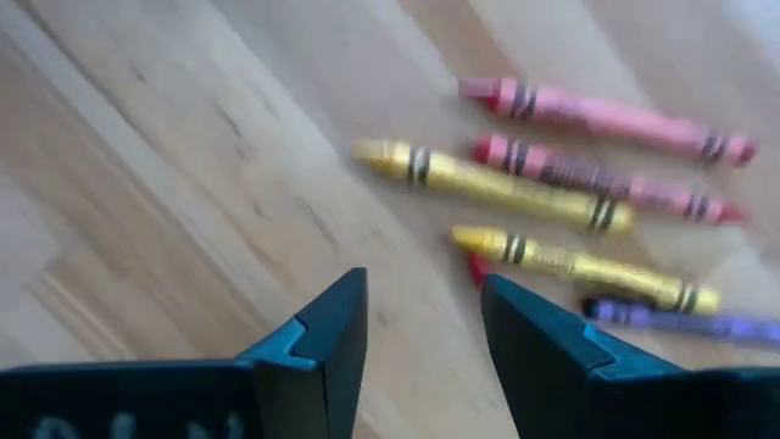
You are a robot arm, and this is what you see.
**How far must the fingertips go to be at the yellow crayon near [427, 168]?
A) 3.8 centimetres
B) 7.4 centimetres
C) 2.0 centimetres
D) 1.0 centimetres**
A)

**How far is the red crayon near [534, 104] from the end of the gripper fingers?
A) 4.3 centimetres
B) 6.4 centimetres**
B)

